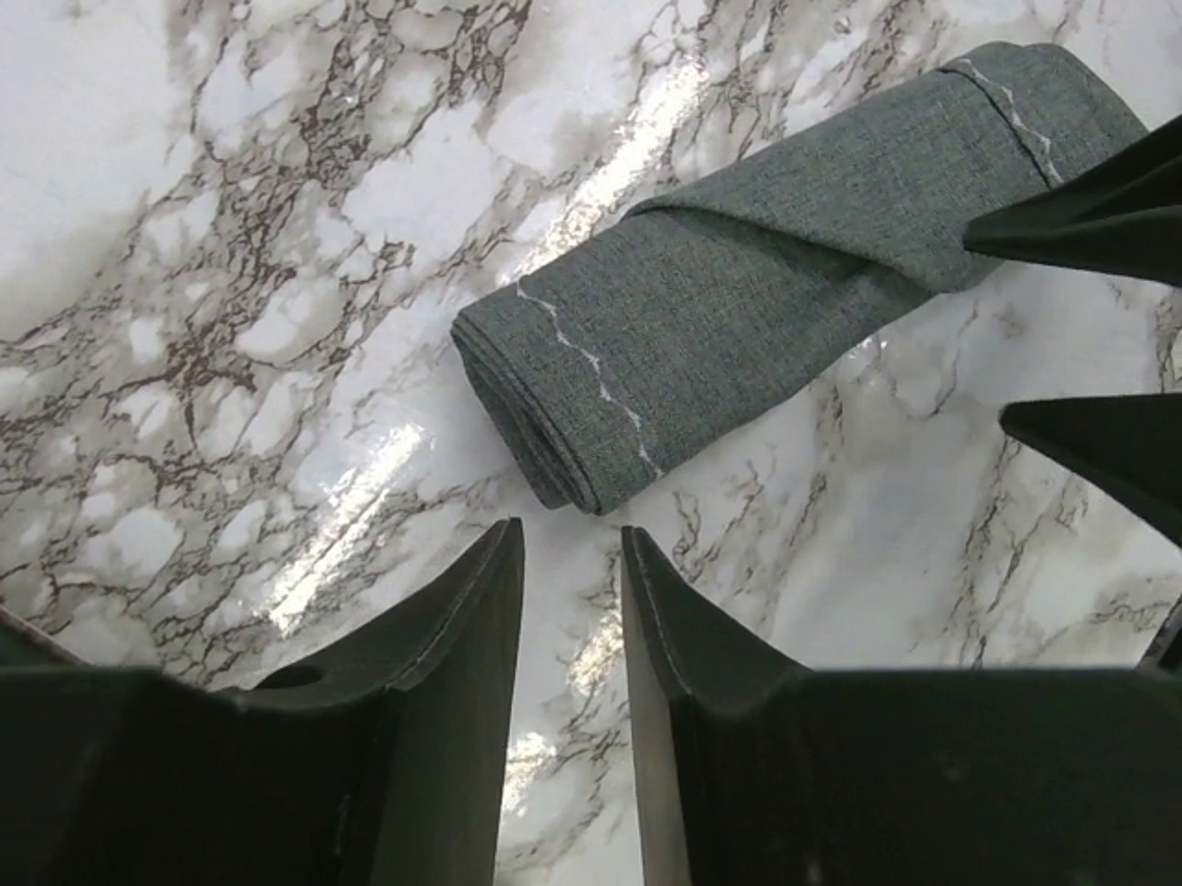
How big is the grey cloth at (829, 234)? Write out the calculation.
True span ≈ 25.8 cm
Endpoints: (501, 431), (1095, 75)
Apparent span = √((1095 - 501)² + (431 - 75)²) = 693 px
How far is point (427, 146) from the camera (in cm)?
26.2
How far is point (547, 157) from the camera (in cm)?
27.0
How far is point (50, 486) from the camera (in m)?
0.239
